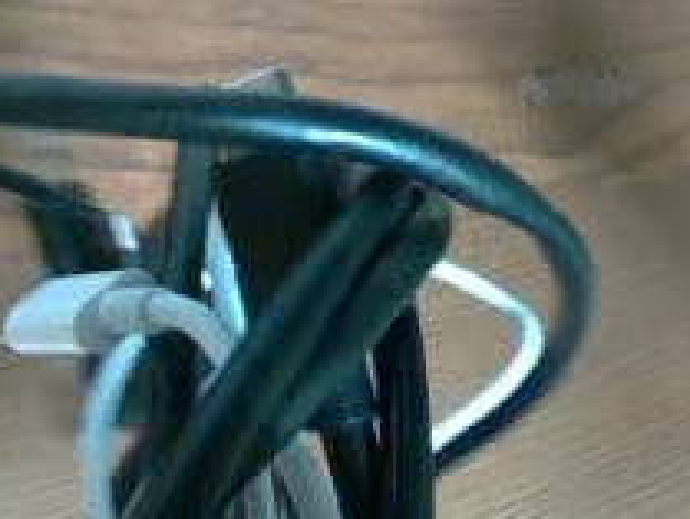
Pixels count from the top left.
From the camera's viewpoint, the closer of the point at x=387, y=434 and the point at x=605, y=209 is the point at x=387, y=434.
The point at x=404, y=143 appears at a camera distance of 109 mm.
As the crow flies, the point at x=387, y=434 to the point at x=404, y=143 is 29 mm.
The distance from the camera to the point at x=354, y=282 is 102 mm.
